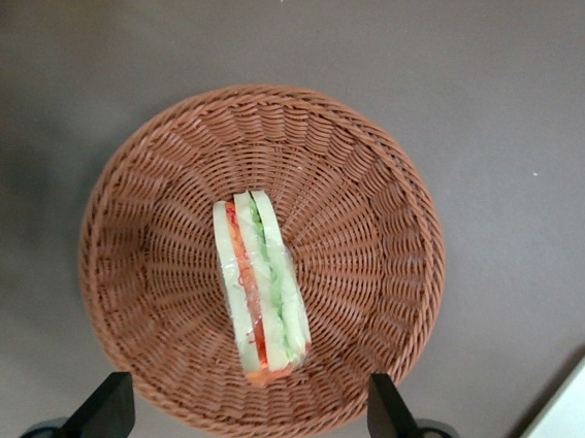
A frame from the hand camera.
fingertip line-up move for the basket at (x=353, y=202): Right by 74 millimeters, up by 63 millimeters.
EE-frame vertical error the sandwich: Up by 2 millimeters.
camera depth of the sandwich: 275 millimeters.
